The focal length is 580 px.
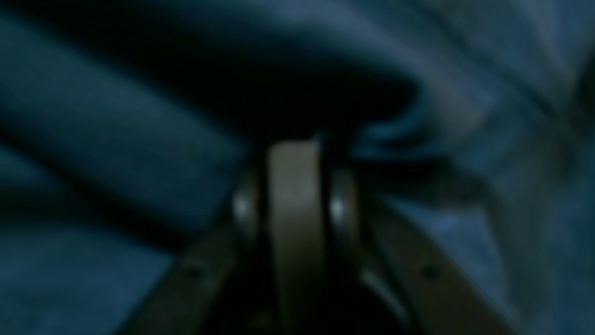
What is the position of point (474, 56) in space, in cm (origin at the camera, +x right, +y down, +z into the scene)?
(3.7, -2.3, 12.2)

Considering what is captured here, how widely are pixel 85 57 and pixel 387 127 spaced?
61 mm

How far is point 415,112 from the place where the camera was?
110 millimetres

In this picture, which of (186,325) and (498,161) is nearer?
(186,325)

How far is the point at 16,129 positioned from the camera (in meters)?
0.115

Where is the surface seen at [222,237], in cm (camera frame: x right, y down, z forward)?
(-1.2, 1.1, 9.3)

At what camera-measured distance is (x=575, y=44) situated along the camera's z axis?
5.09 inches

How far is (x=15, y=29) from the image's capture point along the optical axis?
0.384 ft

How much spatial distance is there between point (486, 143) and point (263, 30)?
0.050 m

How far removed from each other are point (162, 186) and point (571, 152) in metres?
0.088

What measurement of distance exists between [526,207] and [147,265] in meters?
0.078

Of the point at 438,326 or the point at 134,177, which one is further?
the point at 134,177

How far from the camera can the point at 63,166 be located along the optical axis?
0.115m

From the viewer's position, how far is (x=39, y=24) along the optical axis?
4.62 inches

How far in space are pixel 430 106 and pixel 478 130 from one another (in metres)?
0.015

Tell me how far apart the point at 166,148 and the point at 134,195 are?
0.011 meters

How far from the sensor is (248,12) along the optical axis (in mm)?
110

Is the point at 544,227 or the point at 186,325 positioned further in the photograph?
the point at 544,227

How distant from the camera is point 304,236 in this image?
95mm

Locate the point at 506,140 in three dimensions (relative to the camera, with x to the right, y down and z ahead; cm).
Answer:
(4.4, -0.5, 12.0)

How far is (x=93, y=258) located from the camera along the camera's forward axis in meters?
0.115
